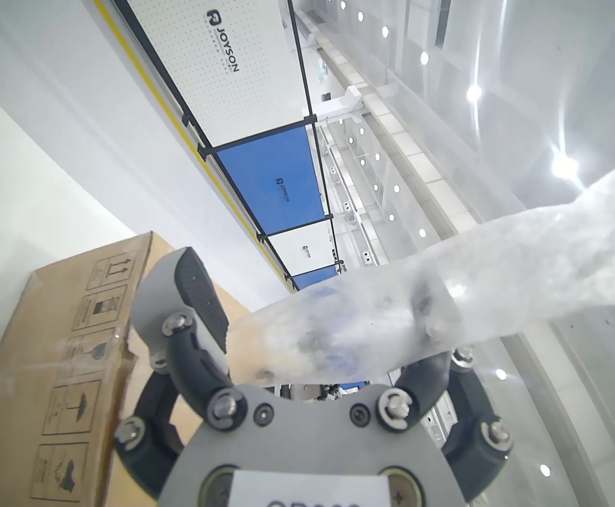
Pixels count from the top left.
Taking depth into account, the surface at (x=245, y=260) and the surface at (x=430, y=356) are 2.69 meters apart.
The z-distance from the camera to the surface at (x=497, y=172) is 4.09 meters.
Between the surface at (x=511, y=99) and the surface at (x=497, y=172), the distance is 1.26 meters.
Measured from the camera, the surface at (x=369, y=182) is 7.47 meters away.
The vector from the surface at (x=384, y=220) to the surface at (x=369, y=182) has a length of 1.34 meters.
